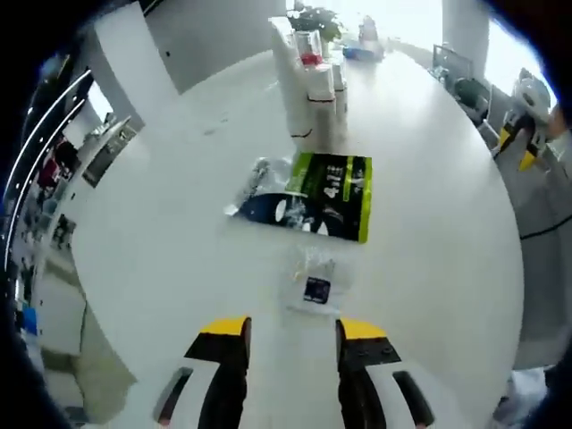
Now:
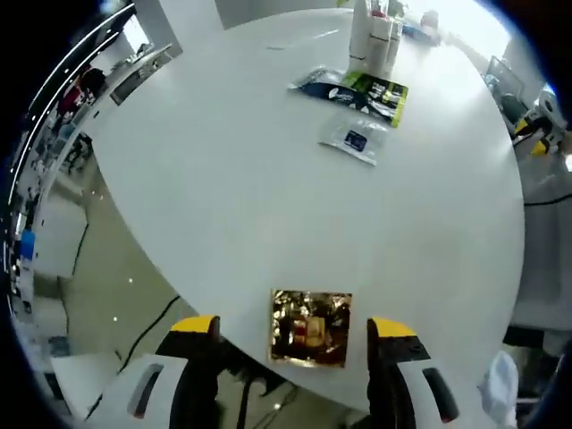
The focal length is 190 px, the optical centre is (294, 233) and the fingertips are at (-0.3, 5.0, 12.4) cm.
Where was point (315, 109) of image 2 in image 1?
[265, 242]
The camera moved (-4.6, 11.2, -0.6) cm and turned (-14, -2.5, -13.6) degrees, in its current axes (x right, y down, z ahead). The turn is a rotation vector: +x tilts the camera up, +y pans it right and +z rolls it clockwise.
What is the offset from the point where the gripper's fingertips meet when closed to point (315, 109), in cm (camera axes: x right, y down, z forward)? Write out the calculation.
Match in image 1: (265, 242)
Lens distortion: too large to triangulate
Estimated depth ≈ 19.3 cm
Right of the camera ≈ 2.6 cm
Down from the camera ≈ -15.0 cm
Offset = (right, down, depth) - fingertips = (2.6, -15.0, 19.3) - (-0.3, 5.0, 12.4) = (2.9, -20.0, 6.9) cm
Would closing now pinch that exact spot? no
